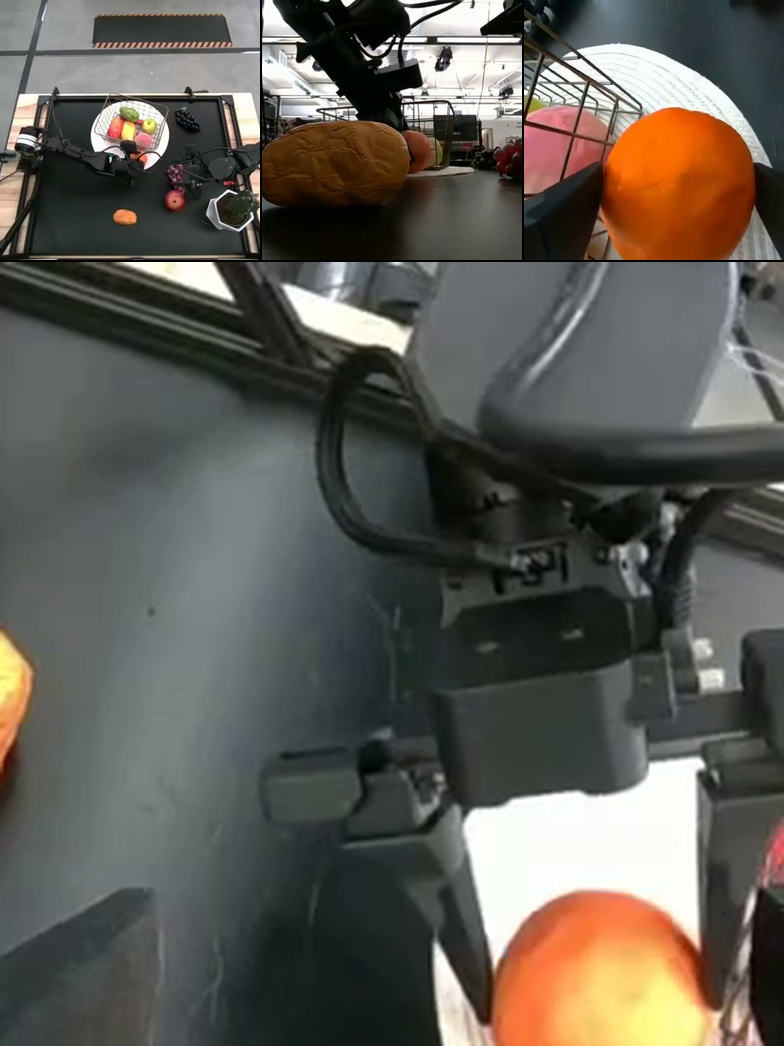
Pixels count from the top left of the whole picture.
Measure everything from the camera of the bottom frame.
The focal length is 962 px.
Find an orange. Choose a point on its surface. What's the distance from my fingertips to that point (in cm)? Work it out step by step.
Where the fingertips would meet: at (479, 941), depth ~ 10.9 cm
Orange: at (600, 1005), depth ~ 28.0 cm
Forward = object depth - fingertip depth = 28.0 - 10.9 = 17.1 cm
Right of the fingertips ~ 5.2 cm
Down from the fingertips ~ 4.8 cm
Distance = sqrt(forward**2 + right**2 + down**2) = sqrt(17.1**2 + 5.2**2 + 4.8**2) = 18.5 cm
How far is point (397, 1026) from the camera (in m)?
0.33
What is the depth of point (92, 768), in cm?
36.4
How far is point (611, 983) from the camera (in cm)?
28.1
